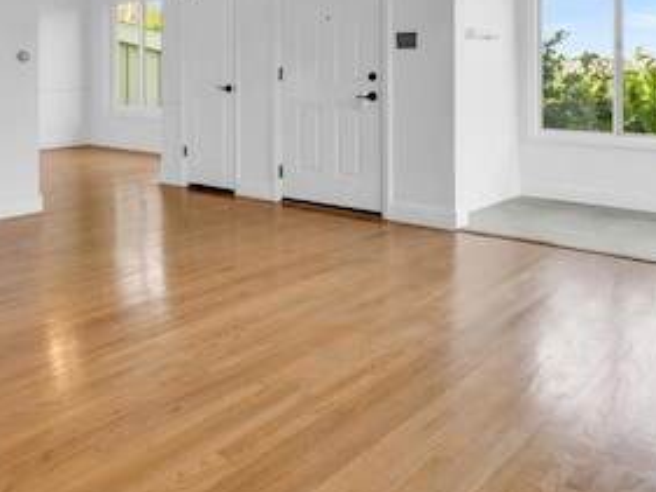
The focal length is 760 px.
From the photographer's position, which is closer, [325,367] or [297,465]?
[297,465]

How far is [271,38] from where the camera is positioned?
6427mm

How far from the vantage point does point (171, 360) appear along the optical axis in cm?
308

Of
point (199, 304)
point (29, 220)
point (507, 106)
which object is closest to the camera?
point (199, 304)

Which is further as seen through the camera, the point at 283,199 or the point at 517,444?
the point at 283,199

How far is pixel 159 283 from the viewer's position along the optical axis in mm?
4137

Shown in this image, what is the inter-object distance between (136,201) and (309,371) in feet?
13.0

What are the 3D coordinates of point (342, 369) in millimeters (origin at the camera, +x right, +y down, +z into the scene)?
(36, 467, 3086)

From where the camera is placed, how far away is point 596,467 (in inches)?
98.2

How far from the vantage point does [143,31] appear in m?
10.1

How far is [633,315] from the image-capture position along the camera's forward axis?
391 cm

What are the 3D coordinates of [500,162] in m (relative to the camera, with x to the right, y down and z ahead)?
(1.43, -0.74, 6.77)

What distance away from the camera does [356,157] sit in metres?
6.18

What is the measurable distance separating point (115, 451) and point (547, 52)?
562 centimetres

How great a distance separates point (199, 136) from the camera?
23.5 feet

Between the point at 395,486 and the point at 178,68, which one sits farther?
the point at 178,68

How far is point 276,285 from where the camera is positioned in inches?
165

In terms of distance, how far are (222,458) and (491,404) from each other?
998mm

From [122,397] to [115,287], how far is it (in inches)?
55.0

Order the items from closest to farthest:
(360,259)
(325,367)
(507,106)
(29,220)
(325,367), (360,259), (29,220), (507,106)

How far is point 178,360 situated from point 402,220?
3.18 m

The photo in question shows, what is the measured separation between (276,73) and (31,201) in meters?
2.33

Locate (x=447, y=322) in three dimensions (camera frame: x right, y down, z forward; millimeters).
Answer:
(516, 334, 3684)
